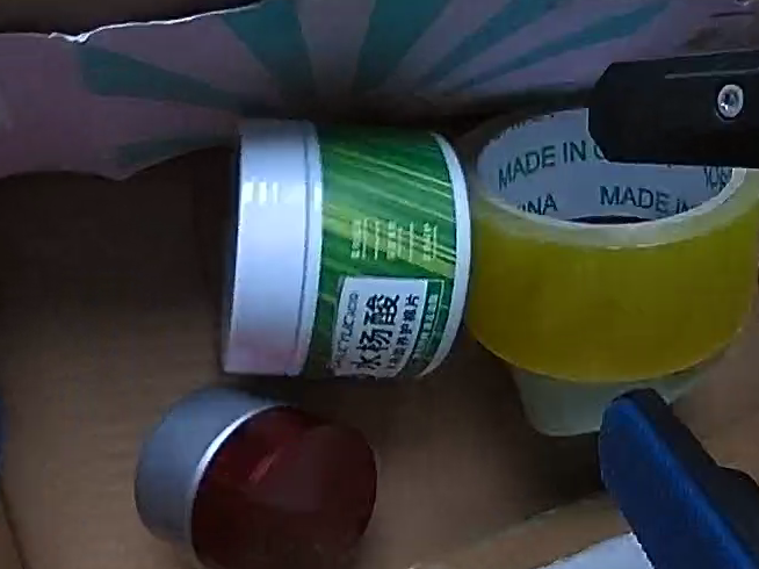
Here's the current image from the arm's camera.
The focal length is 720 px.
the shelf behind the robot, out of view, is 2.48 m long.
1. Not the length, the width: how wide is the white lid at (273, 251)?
2.0 cm
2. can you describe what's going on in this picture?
a few items are sitting on a brown surface that looks like cardboard, including a green and white jar lying on its side, a roll of yellowish tape and a small container in dark red and silver. a pinkish flap with teal stripes runs along the top. parts of the gripper poke in from the right side.
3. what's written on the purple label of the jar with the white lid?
the jar's label isn't purple, it's green with a white patch that has chinese writing on it.
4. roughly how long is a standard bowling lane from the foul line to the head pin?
it's about 60 feet, or a little over 18 meters.
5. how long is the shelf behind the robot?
the shelf is 2.48 m long.
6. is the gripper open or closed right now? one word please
open
